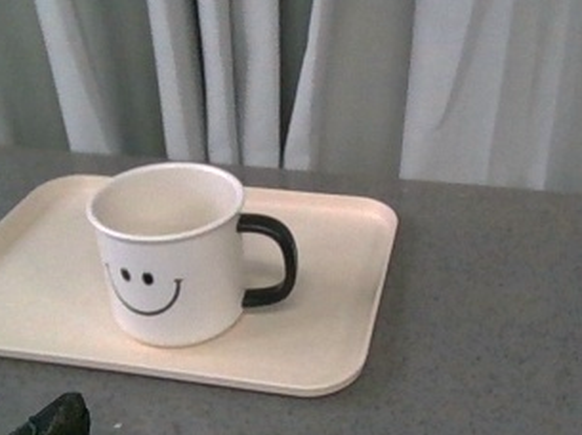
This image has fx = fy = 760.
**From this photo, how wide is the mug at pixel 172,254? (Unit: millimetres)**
111 mm

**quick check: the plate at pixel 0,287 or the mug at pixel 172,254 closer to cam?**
The mug

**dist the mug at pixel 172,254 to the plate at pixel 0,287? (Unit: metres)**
0.18 m

